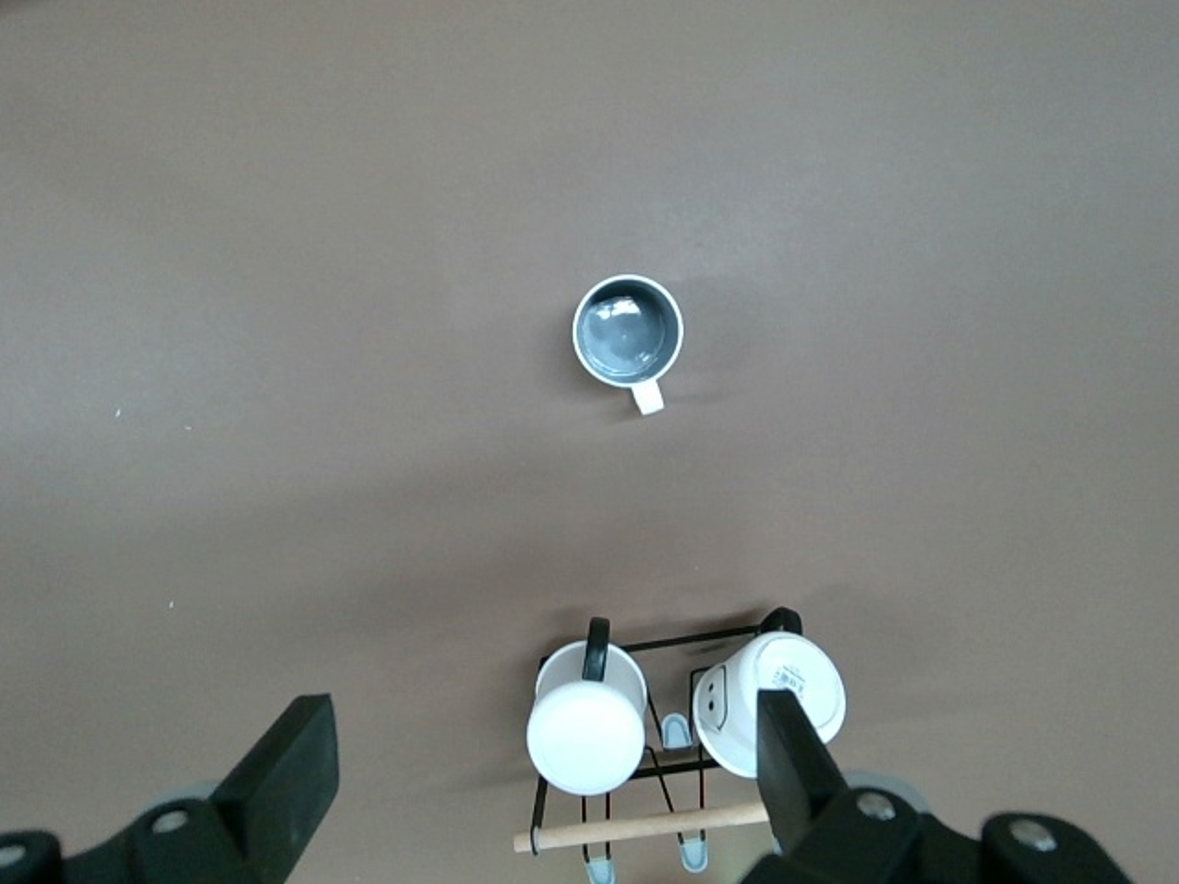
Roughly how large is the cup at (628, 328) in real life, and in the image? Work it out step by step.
Real size: about 9.0 cm
Edge pixels: (612, 383), (644, 277)
Size in pixels = sqrt((644 - 612)^2 + (383 - 277)^2) = 111 px
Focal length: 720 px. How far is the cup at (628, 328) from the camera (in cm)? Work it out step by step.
Depth = focal length * real size / size in pixels = 720 * 9.0 / 111 = 58.4 cm
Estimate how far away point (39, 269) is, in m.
0.620
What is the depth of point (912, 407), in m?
0.623
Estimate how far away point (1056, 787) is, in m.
0.679
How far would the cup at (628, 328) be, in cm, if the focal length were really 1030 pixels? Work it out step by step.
Depth = focal length * real size / size in pixels = 1030 * 9.0 / 111 = 83.5 cm
